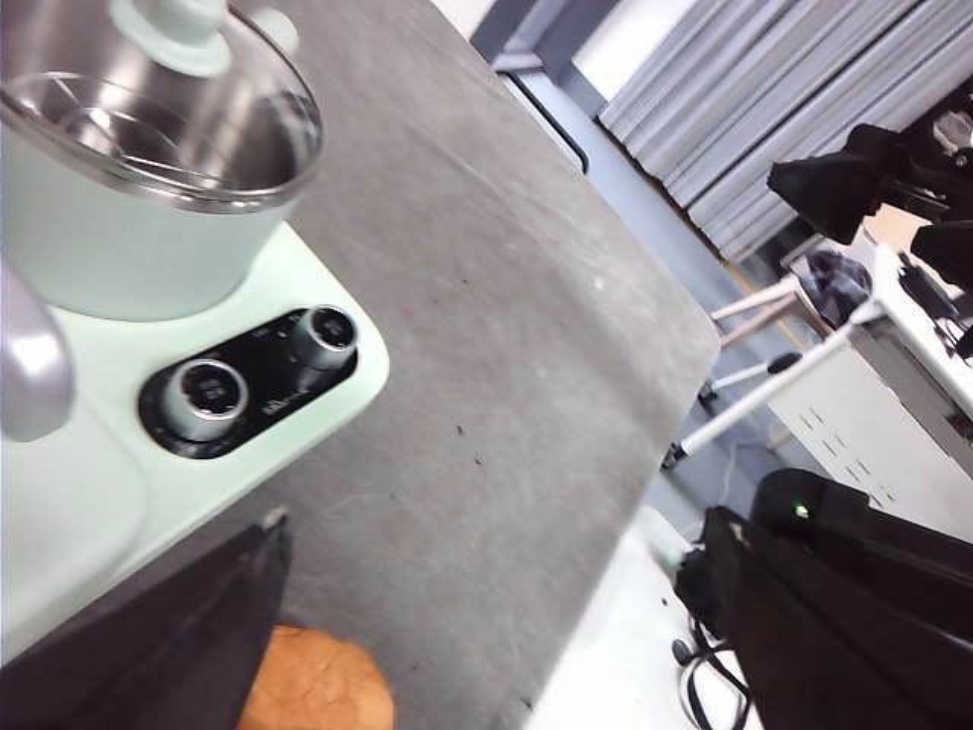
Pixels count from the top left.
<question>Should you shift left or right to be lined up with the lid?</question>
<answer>left</answer>
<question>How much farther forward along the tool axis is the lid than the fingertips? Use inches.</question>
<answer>11.0 inches</answer>
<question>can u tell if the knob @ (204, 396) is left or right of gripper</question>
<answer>left</answer>
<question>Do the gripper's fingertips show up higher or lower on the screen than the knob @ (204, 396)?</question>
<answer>lower</answer>
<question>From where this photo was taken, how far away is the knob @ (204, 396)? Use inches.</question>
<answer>12.3 inches</answer>
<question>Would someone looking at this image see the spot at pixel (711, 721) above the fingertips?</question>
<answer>no</answer>
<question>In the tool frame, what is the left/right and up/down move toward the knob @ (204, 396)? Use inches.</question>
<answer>left: 5.2 inches / down: 2.0 inches</answer>
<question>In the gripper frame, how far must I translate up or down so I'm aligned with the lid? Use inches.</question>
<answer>up: 2.9 inches</answer>
